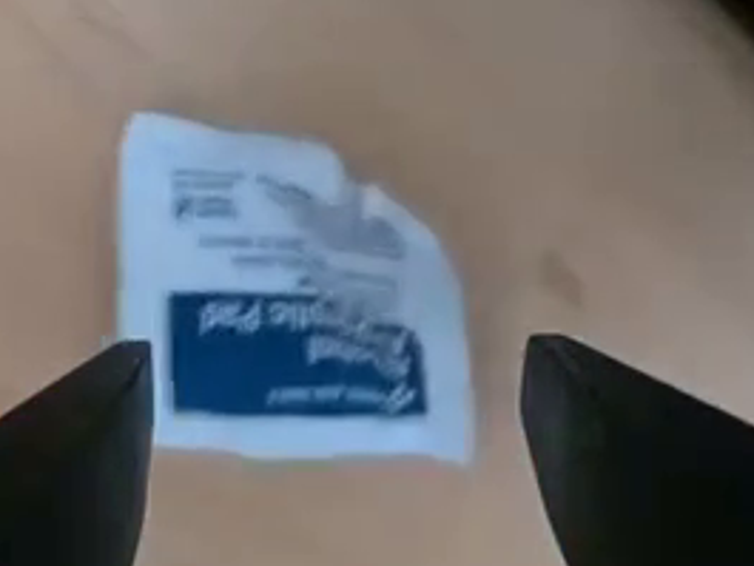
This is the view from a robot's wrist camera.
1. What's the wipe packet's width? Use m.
0.04 m.
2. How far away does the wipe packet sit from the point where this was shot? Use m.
0.12 m.
